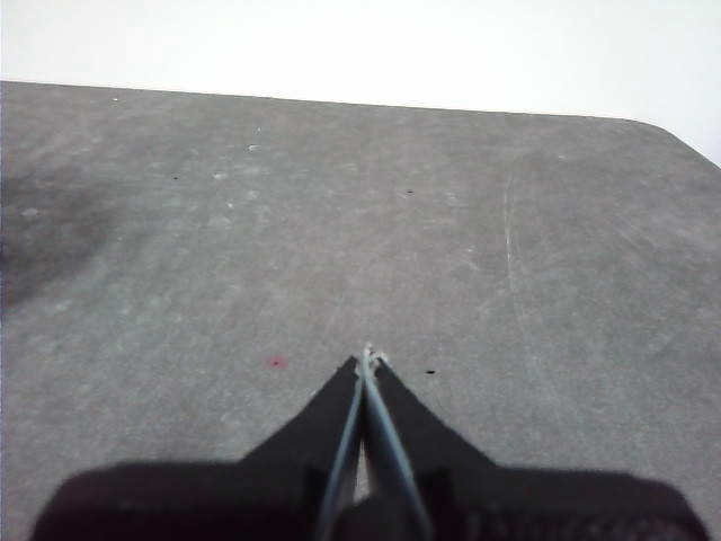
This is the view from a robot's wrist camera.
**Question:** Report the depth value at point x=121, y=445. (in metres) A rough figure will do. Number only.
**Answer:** 0.24

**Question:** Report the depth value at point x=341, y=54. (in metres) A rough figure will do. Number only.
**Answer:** 0.70

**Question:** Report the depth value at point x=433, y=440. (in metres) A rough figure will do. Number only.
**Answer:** 0.09

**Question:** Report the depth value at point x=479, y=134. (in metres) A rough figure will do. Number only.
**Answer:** 0.66

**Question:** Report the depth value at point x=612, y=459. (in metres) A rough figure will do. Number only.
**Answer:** 0.26

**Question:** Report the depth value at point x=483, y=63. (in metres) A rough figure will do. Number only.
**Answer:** 0.70

